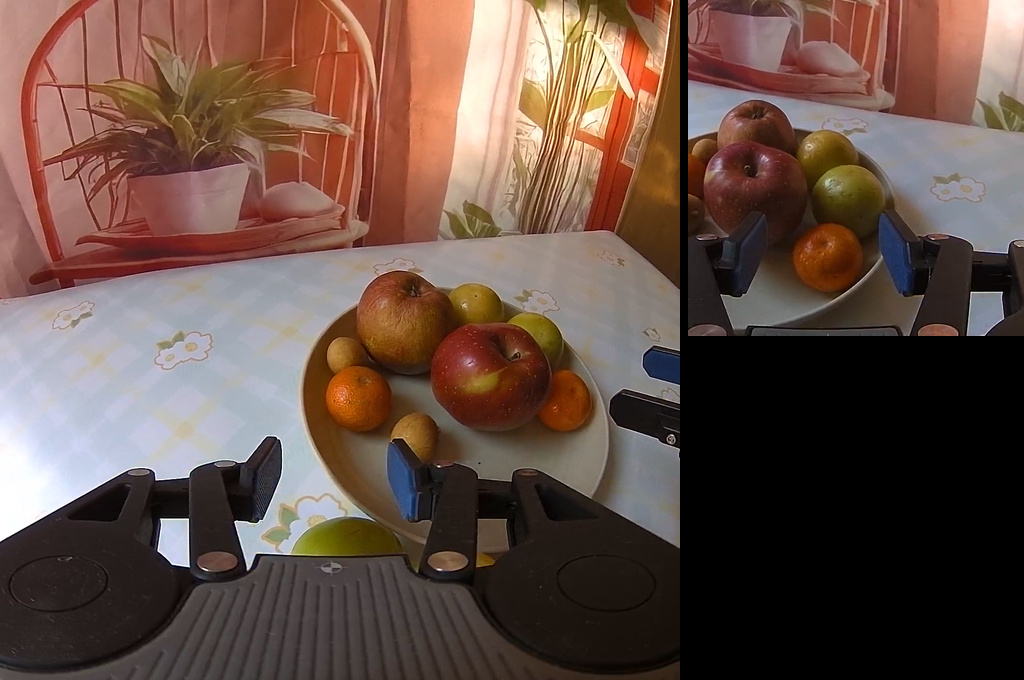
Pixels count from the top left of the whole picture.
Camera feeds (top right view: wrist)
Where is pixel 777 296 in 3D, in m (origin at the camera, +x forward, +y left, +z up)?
(0.214, 0.044, -0.074)

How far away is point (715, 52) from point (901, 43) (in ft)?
0.961

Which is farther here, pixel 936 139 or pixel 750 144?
pixel 936 139

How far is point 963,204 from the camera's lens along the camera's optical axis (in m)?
0.294

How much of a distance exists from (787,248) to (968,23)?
0.357m

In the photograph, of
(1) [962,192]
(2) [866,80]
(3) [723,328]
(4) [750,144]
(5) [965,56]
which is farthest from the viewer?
(2) [866,80]

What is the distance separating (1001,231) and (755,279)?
0.171 meters

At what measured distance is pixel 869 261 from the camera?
0.227 metres

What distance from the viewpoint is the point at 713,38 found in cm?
55.6

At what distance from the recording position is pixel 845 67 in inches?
20.40

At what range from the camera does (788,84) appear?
0.550 m

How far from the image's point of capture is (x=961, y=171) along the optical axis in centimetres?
33.2

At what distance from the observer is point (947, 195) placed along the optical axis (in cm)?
30.4

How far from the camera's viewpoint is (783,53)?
526mm

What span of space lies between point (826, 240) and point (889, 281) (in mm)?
52

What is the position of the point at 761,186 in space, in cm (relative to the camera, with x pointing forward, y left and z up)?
(21.0, 5.1, -1.1)

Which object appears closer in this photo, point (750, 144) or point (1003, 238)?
point (750, 144)
